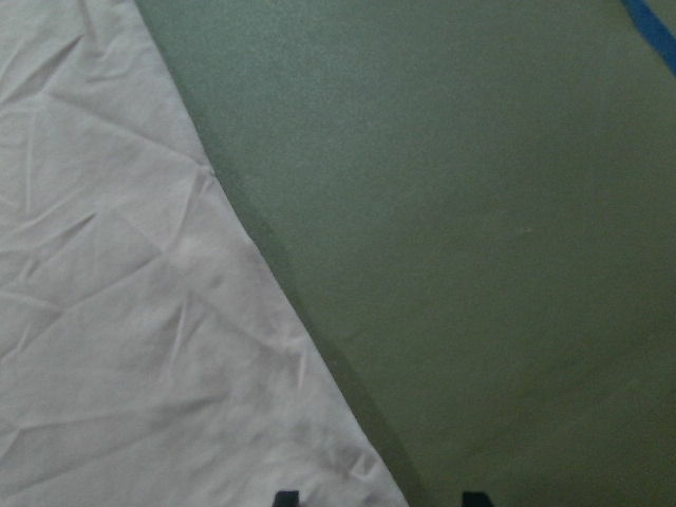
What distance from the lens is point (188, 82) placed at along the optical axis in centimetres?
19.2

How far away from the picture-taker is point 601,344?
166 mm

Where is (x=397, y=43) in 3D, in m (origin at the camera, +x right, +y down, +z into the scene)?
(0.023, -0.082, 0.193)

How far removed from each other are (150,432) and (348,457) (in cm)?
6.7

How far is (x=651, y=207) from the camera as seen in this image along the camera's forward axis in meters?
0.176

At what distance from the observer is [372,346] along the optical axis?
0.169 metres

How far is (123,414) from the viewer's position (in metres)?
0.167

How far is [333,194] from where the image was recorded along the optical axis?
181 millimetres

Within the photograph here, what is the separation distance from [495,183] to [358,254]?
0.057 metres

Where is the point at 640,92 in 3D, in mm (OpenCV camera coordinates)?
(115, -61, 185)

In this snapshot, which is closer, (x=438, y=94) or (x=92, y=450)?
(x=92, y=450)

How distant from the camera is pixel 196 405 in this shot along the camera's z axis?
0.547 feet

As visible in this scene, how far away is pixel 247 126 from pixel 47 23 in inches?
3.80

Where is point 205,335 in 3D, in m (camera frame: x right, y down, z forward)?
(-0.047, 0.029, 0.171)

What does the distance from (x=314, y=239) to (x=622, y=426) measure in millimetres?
121

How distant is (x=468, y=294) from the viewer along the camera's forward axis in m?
0.171

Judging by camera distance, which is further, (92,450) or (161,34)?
(161,34)

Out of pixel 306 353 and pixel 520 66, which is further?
pixel 520 66

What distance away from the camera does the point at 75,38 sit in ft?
0.647

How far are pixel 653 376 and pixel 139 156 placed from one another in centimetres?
19.9

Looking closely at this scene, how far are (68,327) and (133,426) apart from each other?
0.139 feet
